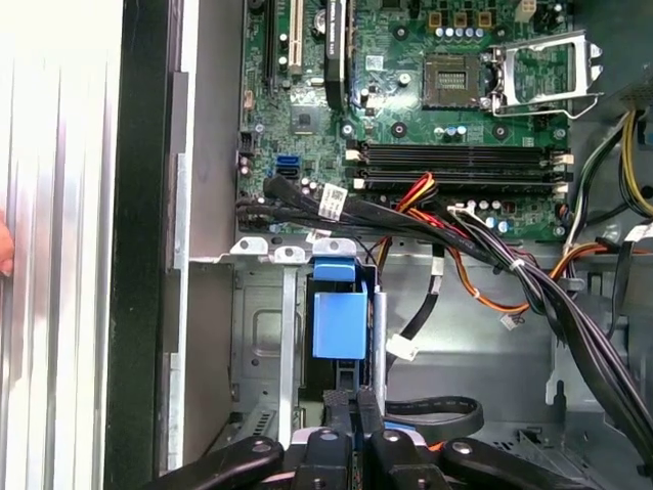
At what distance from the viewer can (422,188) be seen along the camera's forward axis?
23.8 cm

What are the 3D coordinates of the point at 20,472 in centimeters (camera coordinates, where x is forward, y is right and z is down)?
(32.2, -24.7, 18.4)

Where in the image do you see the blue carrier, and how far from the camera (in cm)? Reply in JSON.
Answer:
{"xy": [341, 323], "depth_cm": 16.0}

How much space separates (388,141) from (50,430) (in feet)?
1.16

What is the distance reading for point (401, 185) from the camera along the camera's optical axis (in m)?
0.28

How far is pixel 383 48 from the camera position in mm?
306

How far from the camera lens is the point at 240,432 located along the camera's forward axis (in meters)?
0.27

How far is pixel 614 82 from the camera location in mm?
261

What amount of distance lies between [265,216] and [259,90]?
9.7cm

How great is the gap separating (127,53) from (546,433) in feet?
1.17

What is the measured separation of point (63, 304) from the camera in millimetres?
327

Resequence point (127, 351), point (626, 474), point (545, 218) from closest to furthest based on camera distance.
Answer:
point (127, 351), point (626, 474), point (545, 218)

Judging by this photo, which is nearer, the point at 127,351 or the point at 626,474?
the point at 127,351

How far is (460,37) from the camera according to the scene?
303 mm

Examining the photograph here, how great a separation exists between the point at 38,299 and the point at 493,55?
405 mm

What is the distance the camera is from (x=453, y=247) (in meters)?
0.25

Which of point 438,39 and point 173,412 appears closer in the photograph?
point 173,412

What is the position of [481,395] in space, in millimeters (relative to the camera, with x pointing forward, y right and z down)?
(310, 119, 116)

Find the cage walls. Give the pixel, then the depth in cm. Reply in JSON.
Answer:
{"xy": [289, 348], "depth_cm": 16.5}

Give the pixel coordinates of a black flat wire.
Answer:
(439, 413)
